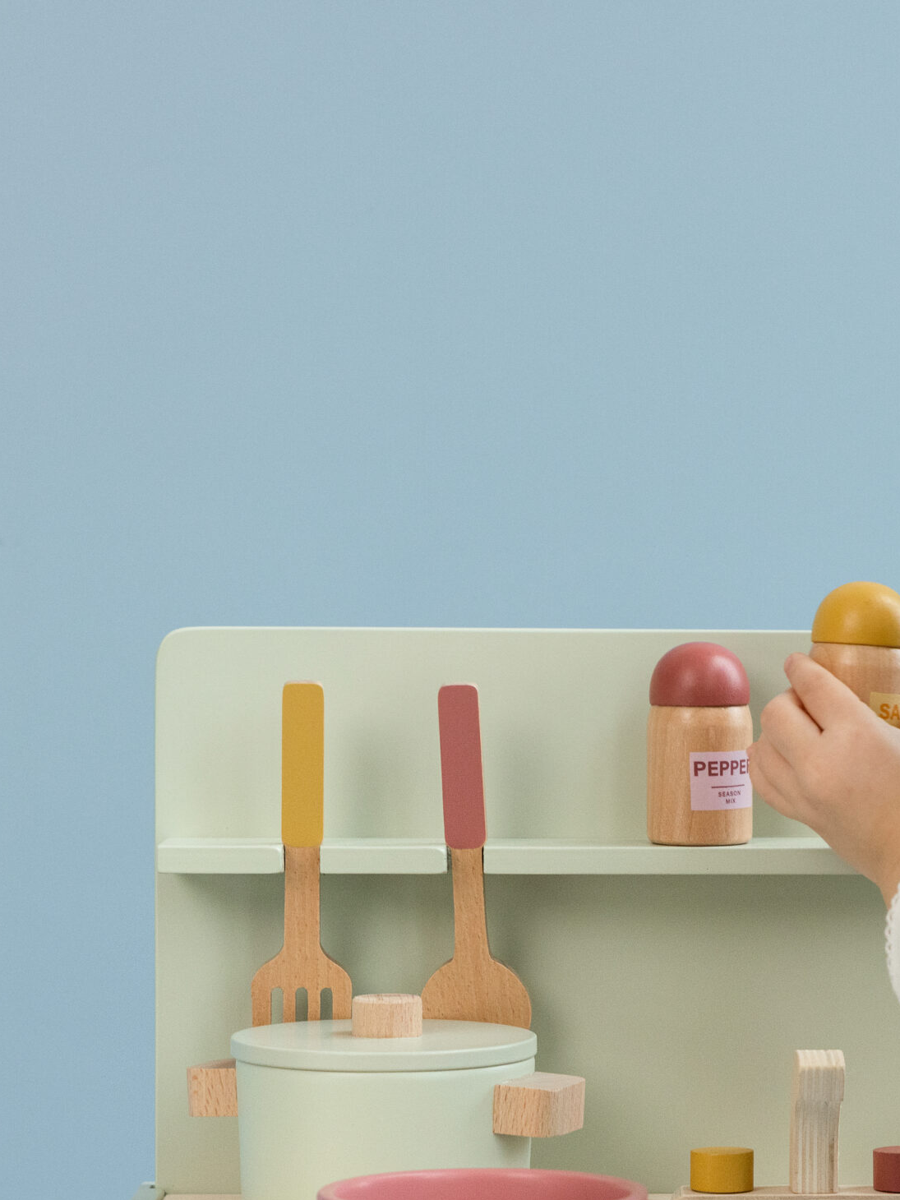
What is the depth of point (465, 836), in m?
1.62
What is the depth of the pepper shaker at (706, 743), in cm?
161.1
